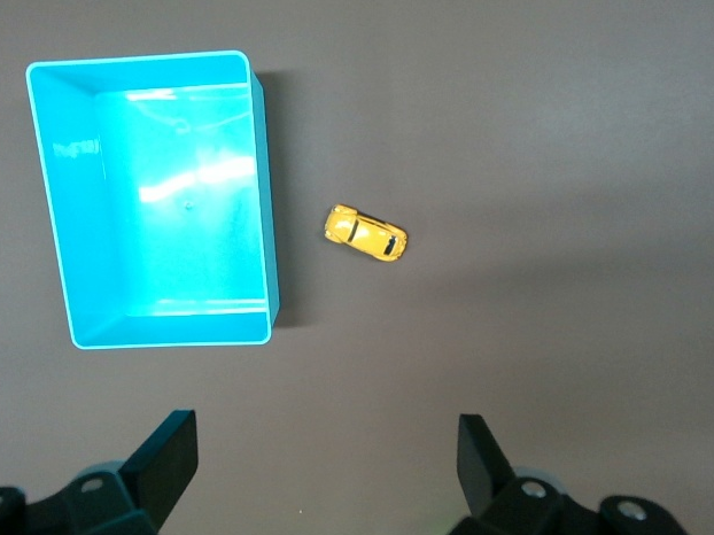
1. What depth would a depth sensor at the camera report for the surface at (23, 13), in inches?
Measured from the camera, the surface at (23, 13) is 21.6 inches away.
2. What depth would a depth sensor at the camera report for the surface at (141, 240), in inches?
Measured from the camera, the surface at (141, 240) is 23.4 inches away.
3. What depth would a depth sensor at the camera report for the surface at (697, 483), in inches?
Measured from the camera, the surface at (697, 483) is 25.3 inches away.
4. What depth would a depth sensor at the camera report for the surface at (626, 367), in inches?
Measured from the camera, the surface at (626, 367) is 24.2 inches away.
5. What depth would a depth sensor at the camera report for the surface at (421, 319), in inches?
Measured from the camera, the surface at (421, 319) is 24.0 inches away.
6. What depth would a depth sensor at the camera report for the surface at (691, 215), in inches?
Measured from the camera, the surface at (691, 215) is 22.6 inches away.
